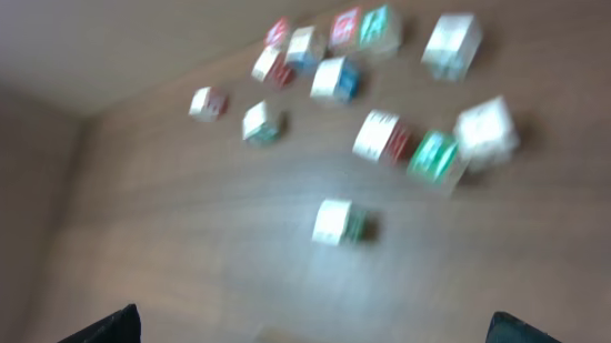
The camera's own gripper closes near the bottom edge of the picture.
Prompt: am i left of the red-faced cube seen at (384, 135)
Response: Yes

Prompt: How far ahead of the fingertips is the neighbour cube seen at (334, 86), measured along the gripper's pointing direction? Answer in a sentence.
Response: Moving straight along its axis, the tool tip reaches the level of the neighbour cube seen at (334, 86) after 30.2 cm.

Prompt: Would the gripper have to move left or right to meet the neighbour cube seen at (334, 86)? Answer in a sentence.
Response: From the hand's current position, the neighbour cube seen at (334, 86) is to the right.

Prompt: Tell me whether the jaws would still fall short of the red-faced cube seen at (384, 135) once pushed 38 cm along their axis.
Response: No

